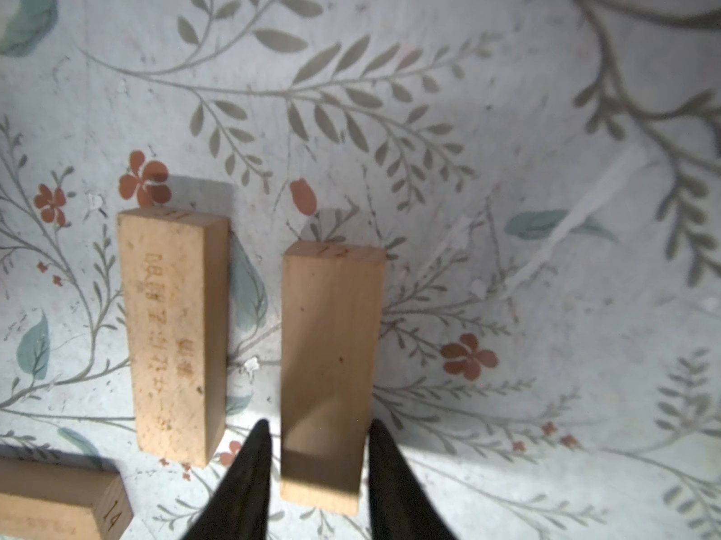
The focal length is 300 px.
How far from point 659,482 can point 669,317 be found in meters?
0.049

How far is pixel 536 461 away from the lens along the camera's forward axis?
0.100 meters

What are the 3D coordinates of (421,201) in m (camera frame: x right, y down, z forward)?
(0.015, -0.016, 0.079)

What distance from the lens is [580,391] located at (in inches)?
3.65

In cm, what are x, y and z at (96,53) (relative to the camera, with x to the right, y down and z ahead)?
(-7.1, -5.5, 7.1)

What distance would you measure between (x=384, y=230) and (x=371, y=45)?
0.041 metres

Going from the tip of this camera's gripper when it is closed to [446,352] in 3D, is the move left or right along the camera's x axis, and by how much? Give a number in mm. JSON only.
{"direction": "right", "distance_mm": 38}

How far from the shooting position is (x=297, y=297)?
73 millimetres

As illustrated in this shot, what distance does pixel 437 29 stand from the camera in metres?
0.068

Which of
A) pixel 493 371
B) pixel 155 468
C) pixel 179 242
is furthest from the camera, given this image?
pixel 155 468

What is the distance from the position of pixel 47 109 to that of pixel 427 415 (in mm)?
142

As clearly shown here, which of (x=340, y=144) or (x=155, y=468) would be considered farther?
(x=155, y=468)

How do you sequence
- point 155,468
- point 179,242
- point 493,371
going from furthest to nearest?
1. point 155,468
2. point 493,371
3. point 179,242

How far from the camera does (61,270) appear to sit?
91 mm

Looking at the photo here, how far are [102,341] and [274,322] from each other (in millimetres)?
68

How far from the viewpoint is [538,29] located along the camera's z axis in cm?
6.8

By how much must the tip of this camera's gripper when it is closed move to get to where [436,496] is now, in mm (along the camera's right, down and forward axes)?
(39, 23, 13)

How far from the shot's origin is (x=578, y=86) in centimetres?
7.1

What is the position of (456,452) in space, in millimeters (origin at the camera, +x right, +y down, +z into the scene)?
(29, 54, 102)

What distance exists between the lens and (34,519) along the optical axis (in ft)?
0.362

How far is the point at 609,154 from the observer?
75 mm

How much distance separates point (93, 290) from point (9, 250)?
34mm

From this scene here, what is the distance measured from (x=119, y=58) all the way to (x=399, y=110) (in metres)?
0.075

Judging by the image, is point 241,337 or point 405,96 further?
point 241,337

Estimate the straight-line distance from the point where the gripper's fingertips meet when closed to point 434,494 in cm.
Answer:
4.6

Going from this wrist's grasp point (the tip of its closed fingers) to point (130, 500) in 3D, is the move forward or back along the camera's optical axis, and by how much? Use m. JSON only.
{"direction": "forward", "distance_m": 0.028}

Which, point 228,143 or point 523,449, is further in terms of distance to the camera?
point 523,449
